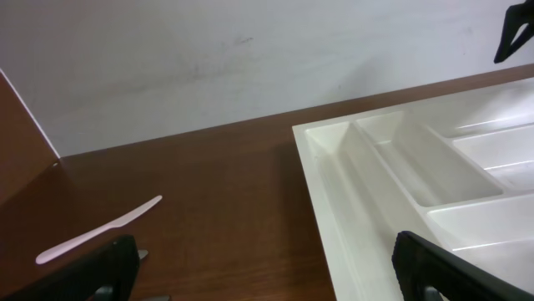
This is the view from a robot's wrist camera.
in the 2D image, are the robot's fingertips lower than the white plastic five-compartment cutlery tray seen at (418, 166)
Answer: Yes.
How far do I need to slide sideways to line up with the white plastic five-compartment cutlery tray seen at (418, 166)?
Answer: Should be 20.3 centimeters right.
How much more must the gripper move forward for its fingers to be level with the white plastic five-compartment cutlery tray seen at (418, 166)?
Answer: 24.7 centimeters in the pointing direction.
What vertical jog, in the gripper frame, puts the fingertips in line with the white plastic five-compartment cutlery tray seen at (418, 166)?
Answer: Shift 10.7 centimeters down.
